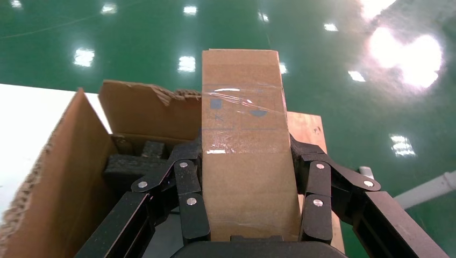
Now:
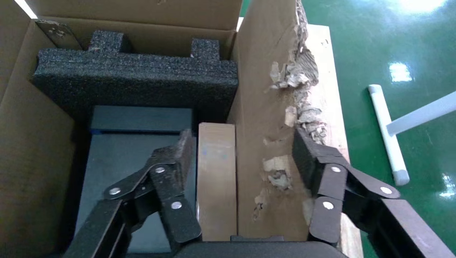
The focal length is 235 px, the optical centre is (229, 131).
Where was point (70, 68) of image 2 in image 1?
[129, 168]
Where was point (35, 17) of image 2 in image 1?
[111, 133]
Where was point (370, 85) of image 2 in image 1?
[361, 167]
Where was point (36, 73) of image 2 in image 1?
[107, 170]
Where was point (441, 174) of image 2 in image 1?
out of view
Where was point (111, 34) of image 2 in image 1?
[156, 144]
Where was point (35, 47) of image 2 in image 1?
[107, 152]
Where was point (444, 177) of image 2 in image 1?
out of view
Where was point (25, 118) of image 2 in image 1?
[94, 201]
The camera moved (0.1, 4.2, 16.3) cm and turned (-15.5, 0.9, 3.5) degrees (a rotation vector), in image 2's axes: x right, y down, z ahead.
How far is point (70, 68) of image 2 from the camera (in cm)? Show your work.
Same point in image 1: (129, 168)
Lens distortion: small
Without the rotation = (129, 168) rotated by (15.5, -0.9, -3.5) degrees = (126, 110)
Disparity in x = 126 − 70 = 56 px
Pixels from centre = 126 − 229 = -103 px
Depth = (focal length × move right − pixels from centre × move ahead) ÷ disparity = (235 × 0.1 − (-103) × 16.3) ÷ 56 = (23.5 − (-1678.9)) ÷ 56 = 1702.4 ÷ 56 = 30.4 cm
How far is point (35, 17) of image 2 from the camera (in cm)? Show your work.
Same point in image 1: (111, 133)
Lens distortion: small
Without the rotation = (111, 133) rotated by (15.5, -0.9, -3.5) degrees = (101, 76)
Disparity in x = 101 − 35 = 66 px
Pixels from centre = 101 − 229 = -128 px
Depth = (focal length × move right − pixels from centre × move ahead) ÷ disparity = (235 × 0.1 − (-128) × 16.3) ÷ 66 = (23.5 − (-2086.4)) ÷ 66 = 2109.9 ÷ 66 = 32.0 cm
